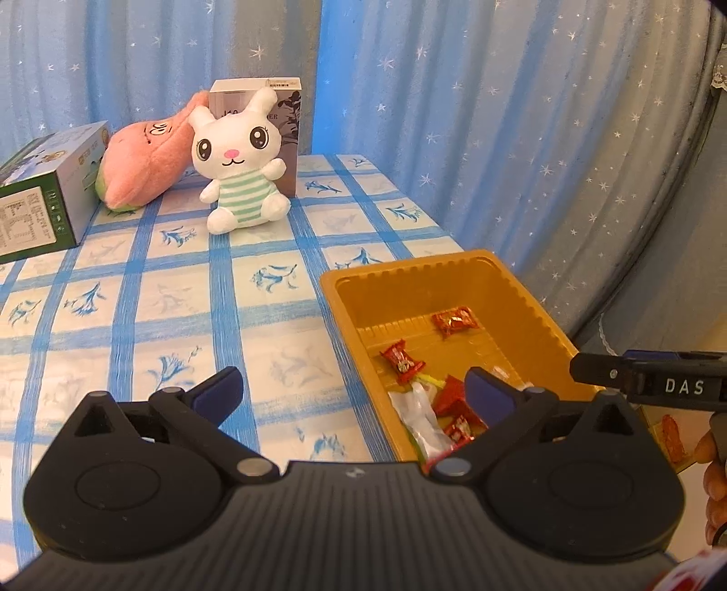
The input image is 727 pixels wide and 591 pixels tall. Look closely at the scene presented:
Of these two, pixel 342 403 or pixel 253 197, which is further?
pixel 253 197

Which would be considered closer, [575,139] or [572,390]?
[572,390]

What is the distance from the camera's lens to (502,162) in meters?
0.770

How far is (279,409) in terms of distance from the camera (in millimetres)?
279

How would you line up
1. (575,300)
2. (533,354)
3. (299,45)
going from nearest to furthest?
(533,354)
(299,45)
(575,300)

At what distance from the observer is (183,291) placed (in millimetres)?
355

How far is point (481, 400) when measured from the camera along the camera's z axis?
11.7 centimetres

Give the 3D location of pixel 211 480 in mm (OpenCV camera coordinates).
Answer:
(-27, 36, 52)

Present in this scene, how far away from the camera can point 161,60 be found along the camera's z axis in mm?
514

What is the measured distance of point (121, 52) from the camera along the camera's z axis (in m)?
0.469

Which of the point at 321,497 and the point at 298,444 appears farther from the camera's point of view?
the point at 298,444

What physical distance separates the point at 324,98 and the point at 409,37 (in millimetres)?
226

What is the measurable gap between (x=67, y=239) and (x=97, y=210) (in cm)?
11.2

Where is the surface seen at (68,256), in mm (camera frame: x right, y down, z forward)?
(-416, -45, 362)

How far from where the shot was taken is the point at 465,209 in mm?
797

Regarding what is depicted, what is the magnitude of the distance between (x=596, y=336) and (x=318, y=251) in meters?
1.131

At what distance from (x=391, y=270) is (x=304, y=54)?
500mm

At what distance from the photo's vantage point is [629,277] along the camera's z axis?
0.904m

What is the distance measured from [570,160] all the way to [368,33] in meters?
0.632

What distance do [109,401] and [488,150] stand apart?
79.9 cm

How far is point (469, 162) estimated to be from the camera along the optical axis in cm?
71.8

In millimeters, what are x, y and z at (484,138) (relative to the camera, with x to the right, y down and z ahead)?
(292, -334, 672)

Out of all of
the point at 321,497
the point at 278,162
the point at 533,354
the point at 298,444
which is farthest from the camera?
the point at 278,162
